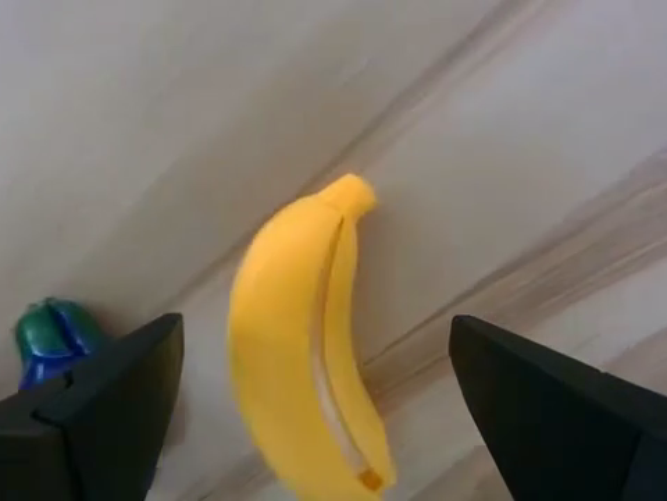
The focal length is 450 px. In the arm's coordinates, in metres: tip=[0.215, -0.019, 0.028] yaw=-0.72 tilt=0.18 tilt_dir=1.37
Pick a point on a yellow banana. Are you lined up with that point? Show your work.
Yellow banana: at (306, 363)
Where the gripper would land: (319, 333)
Gap right in the image ~ -0.003 m
Gap up in the image ~ -0.005 m
Image right, in the arm's axes = (cos(yaw), sin(yaw)) = (cos(-0.72), sin(-0.72)) = (0.752, -0.659)
Image up, in the arm's axes = (-sin(yaw), cos(yaw)) = (0.659, 0.752)
Move = gap right * image right + gap up * image up = -0.003 * (0.752, -0.659) + (-0.005) * (0.659, 0.752) = (-0.006, -0.002) m
New position = tip + move = (0.215, -0.019) + (-0.006, -0.002) = (0.209, -0.021) m
Length of the move = sqrt((-0.006)**2 + (-0.002)**2) = 0.006 m
Lined up (within 0.02 m)? 0.006 < 0.02, so yes
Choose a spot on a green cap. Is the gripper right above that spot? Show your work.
Green cap: at (53, 338)
Where the gripper would land: (319, 333)
Gap right in the image ~ -0.078 m
Gap up in the image ~ -0.010 m
Image right, in the arm's axes = (cos(yaw), sin(yaw)) = (cos(-0.72), sin(-0.72)) = (0.752, -0.659)
Image up, in the arm's axes = (-sin(yaw), cos(yaw)) = (0.659, 0.752)
Move = gap right * image right + gap up * image up = -0.078 * (0.752, -0.659) + (-0.010) * (0.659, 0.752) = (-0.065, 0.044) m
New position = tip + move = (0.215, -0.019) + (-0.065, 0.044) = (0.150, 0.025) m
Length of the move = sqrt((-0.065)**2 + 0.044**2) = 0.078 m
Lined up (within 0.02 m)? 0.078 >= 0.02, so no
